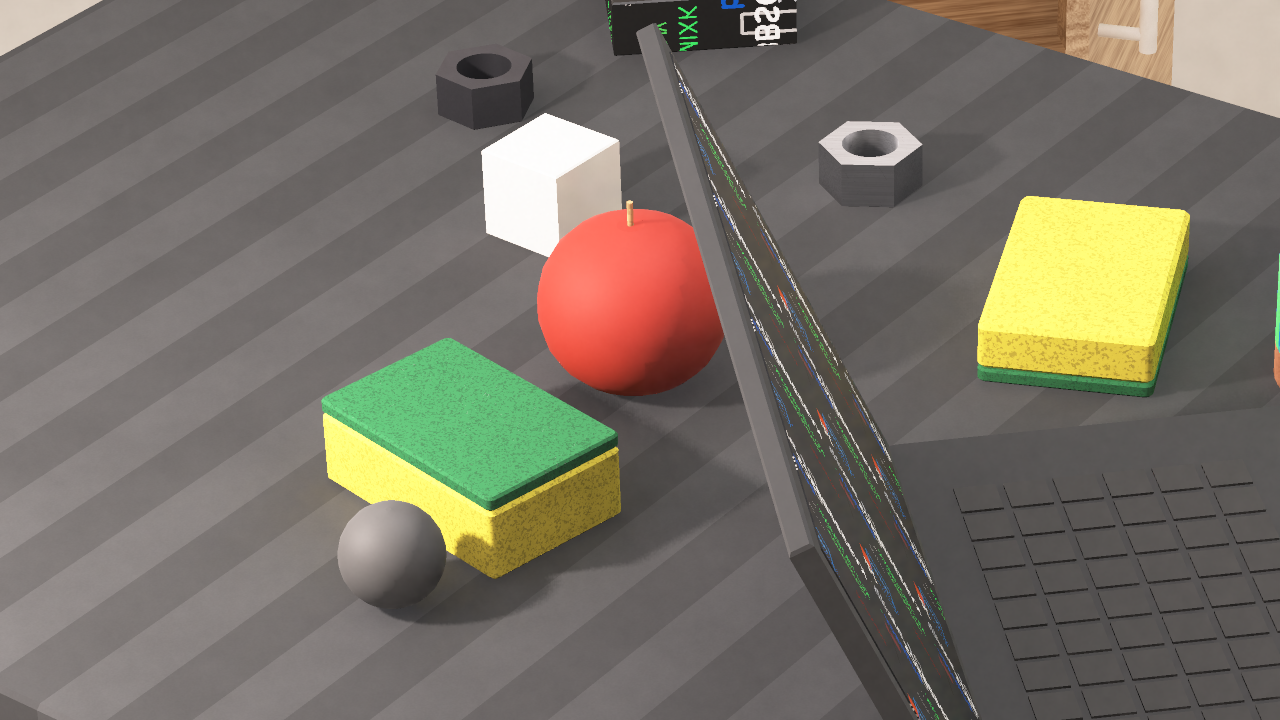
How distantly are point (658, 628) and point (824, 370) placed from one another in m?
0.116

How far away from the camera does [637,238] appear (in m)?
1.623

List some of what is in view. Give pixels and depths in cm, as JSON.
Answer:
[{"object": "ball", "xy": [391, 554], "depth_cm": 151.1}, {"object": "cube", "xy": [548, 182], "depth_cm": 172.9}]

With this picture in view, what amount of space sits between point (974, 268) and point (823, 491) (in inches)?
17.79

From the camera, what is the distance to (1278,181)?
1785 mm

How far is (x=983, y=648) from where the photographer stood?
1482mm

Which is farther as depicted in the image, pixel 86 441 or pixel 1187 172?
pixel 1187 172

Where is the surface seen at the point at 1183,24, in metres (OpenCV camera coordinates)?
(0.460, -0.284, 3.539)

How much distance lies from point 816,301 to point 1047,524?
0.203 metres

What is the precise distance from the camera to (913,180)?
1784 millimetres

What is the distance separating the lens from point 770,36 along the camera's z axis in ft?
6.249

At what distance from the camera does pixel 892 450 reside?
1.594 m

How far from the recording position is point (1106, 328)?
5.372 feet

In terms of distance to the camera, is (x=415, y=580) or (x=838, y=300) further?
(x=838, y=300)

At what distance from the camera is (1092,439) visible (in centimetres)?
159.6

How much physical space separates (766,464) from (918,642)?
0.444 ft

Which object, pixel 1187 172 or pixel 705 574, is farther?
pixel 1187 172

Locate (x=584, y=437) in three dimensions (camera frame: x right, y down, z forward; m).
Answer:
(-0.021, 0.029, 1.562)
